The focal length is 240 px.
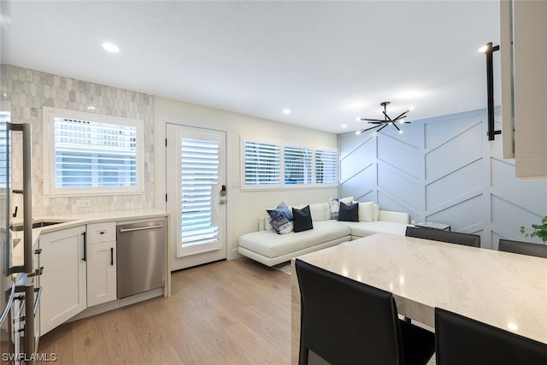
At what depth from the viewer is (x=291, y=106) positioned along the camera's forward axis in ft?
12.3

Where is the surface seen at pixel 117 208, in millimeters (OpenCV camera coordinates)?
(-1913, 325, 2932)

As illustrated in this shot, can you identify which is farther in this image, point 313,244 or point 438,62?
point 313,244

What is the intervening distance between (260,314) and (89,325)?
157cm

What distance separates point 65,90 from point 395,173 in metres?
5.41

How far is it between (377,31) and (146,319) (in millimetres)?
3254

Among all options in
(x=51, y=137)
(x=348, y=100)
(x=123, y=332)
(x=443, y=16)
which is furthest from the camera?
(x=348, y=100)

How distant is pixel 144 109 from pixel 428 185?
16.2 ft

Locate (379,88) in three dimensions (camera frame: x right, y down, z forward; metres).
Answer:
(1.33, -1.19, 3.01)

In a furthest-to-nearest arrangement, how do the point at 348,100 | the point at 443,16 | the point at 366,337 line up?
the point at 348,100 → the point at 443,16 → the point at 366,337

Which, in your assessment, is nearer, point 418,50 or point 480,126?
point 418,50

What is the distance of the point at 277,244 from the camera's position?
11.1 feet

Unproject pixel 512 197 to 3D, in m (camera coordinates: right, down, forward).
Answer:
(3.69, 0.22, 3.70)

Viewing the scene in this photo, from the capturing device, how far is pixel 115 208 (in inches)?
115

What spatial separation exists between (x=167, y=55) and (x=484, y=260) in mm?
2818

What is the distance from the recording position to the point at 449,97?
11.0 ft

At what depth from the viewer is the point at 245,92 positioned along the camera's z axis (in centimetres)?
315

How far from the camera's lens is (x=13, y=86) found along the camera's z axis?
7.76 ft

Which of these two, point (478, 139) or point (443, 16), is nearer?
point (443, 16)

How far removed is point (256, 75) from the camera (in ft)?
8.70

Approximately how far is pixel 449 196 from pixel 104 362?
5.19 metres

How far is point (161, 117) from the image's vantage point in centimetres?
329

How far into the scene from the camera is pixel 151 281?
264 cm
